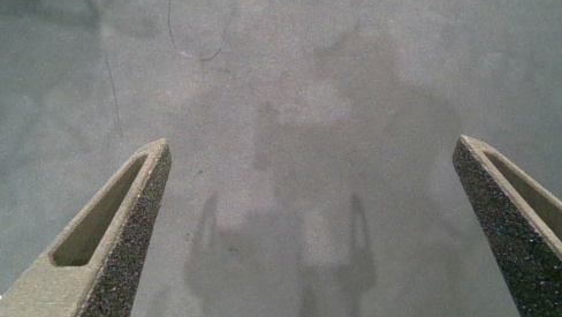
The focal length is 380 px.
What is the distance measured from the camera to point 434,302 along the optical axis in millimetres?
261

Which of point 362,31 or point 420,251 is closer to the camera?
point 420,251

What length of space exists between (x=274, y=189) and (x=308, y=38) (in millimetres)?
117

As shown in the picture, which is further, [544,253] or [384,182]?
[384,182]

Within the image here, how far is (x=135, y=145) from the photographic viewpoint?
26.9cm

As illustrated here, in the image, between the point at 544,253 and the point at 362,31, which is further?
the point at 362,31

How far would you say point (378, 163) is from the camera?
0.274 metres

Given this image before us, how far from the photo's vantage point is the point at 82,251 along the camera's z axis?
0.083 meters

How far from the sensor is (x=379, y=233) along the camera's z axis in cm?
26.7

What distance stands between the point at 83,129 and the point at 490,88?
0.304 metres

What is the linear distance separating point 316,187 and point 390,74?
0.338ft

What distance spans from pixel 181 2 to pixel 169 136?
103 mm

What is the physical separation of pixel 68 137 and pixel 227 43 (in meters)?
0.134

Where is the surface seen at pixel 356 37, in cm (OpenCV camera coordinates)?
(5.7, -9.2, 28.6)

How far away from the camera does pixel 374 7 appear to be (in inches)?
11.40

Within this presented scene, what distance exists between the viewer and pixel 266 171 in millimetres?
270

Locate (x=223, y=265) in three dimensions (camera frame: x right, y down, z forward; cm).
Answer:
(-4.0, 7.5, 26.0)

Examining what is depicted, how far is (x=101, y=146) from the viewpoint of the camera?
0.882 feet

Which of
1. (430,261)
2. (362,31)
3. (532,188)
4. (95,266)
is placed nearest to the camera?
(95,266)

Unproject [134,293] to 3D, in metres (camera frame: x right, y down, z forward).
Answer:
(-0.038, 0.035, 0.096)

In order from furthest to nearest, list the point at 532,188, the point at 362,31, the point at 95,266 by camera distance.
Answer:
the point at 362,31, the point at 532,188, the point at 95,266

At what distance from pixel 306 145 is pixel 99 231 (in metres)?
0.197

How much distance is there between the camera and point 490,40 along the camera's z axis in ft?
0.949
